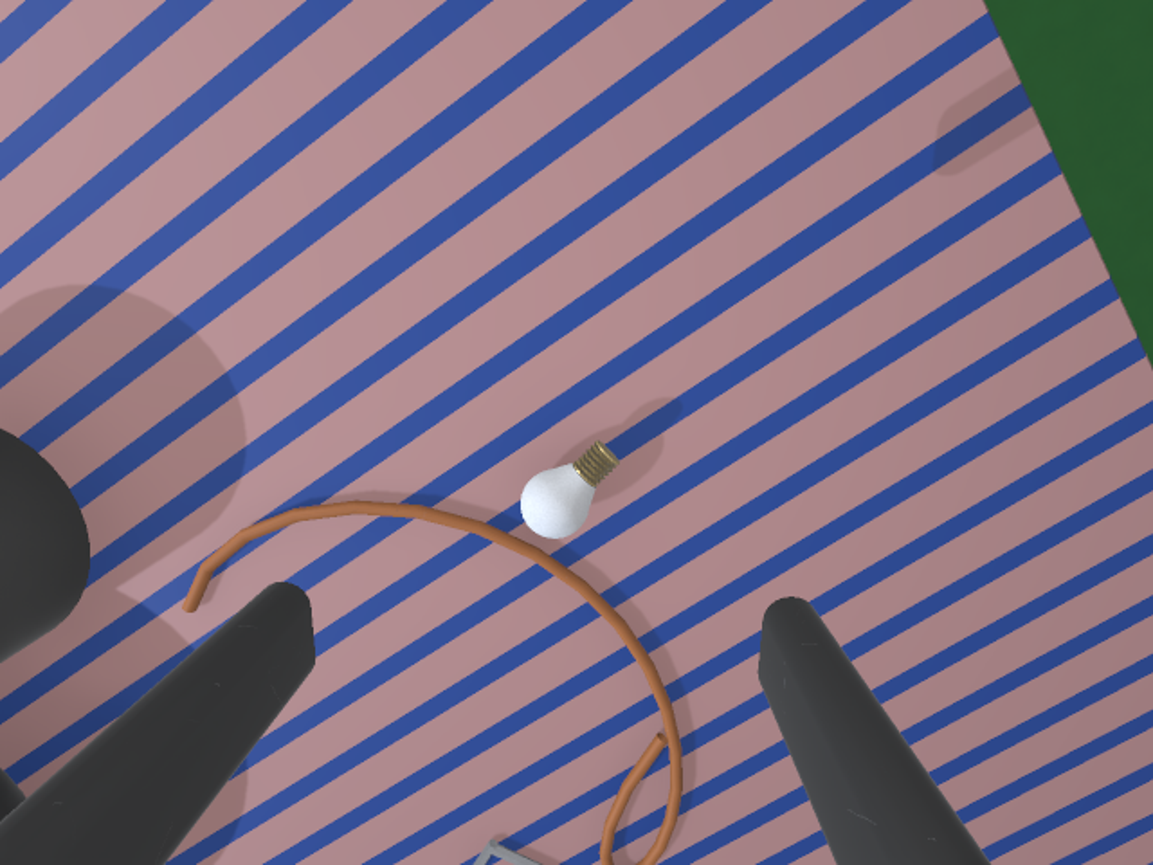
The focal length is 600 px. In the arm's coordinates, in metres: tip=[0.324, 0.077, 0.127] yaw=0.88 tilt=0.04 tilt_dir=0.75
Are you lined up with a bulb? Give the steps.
Bulb: pixel (566, 492)
Spot straight below the gripper: (553, 476)
Gap right in the picture ~ 0.005 m
Gap up in the picture ~ -0.004 m
Picture right, in the arm's axes = (cos(yaw), sin(yaw)) = (cos(0.88), sin(0.88)) = (0.637, 0.771)
Picture up, in the arm's axes = (-sin(yaw), cos(yaw)) = (-0.771, 0.637)
Move = gap right * picture right + gap up * picture up = 0.005 * (0.637, 0.771) + (-0.004) * (-0.771, 0.637) = (0.006, 0.001) m
New position = tip + move = (0.324, 0.077) + (0.006, 0.001) = (0.330, 0.078) m
Distance to move = sqrt(0.006**2 + 0.001**2) = 0.006 m
Lined up (within 0.02 m)? 0.006 < 0.02, so yes
